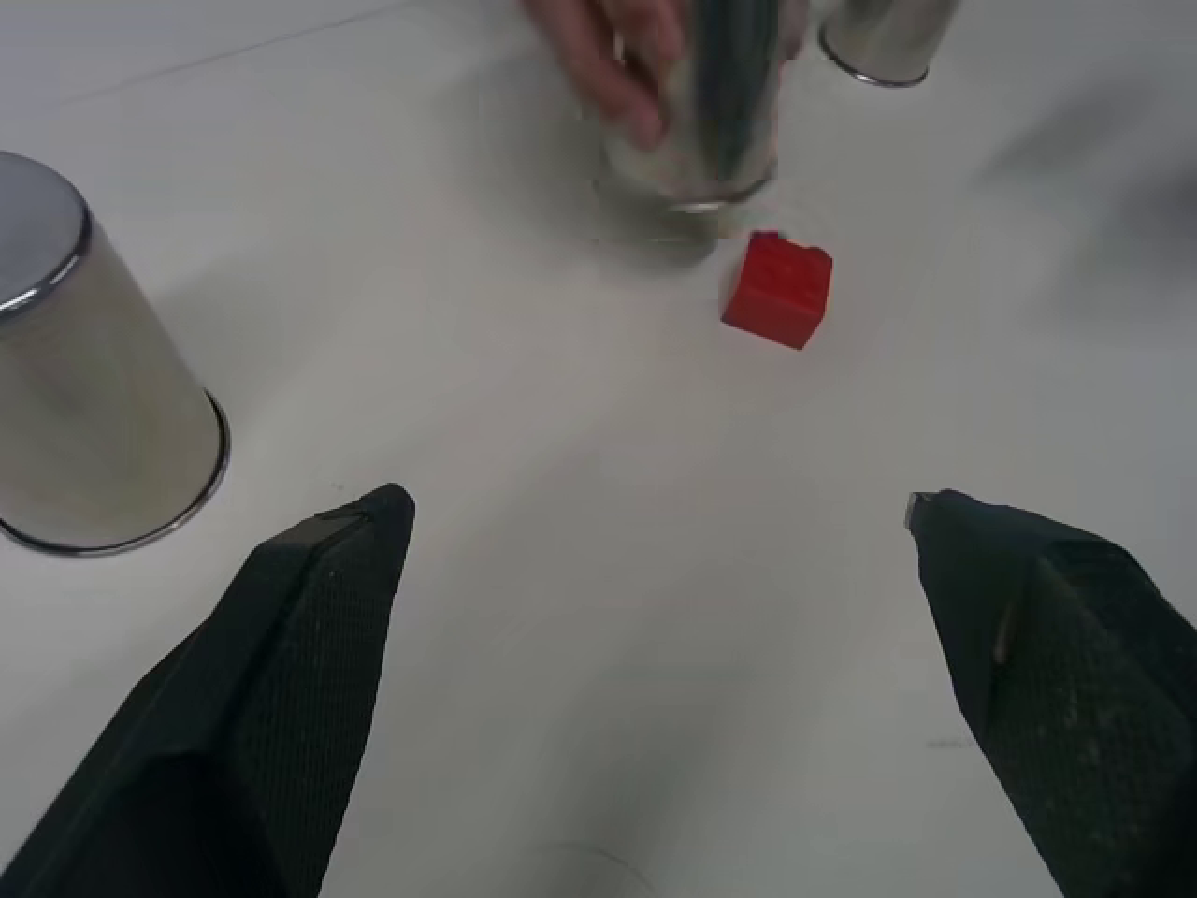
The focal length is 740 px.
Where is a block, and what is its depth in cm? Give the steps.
Position in the image: (778, 298)
Endpoints: (765, 338), (799, 245)
Apparent span = √((799 - 765)² + (338 - 245)²) = 99 px
Actual span ≈ 3.5 cm
Distance from the camera = focal length × actual span / apparent span = 740 × 3.5 / 99 = 26.2 cm
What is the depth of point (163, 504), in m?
0.200
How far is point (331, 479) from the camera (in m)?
0.215
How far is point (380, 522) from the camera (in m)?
0.091
